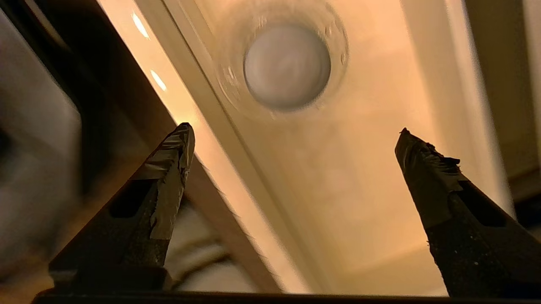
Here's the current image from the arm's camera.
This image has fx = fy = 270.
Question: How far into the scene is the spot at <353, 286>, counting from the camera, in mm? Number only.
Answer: 354

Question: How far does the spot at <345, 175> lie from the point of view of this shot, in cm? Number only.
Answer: 32.1

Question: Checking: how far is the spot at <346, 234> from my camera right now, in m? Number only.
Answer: 0.349

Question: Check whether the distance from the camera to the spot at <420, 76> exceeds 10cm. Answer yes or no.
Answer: yes

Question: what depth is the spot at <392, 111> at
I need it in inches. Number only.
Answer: 11.4

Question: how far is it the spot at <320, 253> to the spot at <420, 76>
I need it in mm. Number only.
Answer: 236

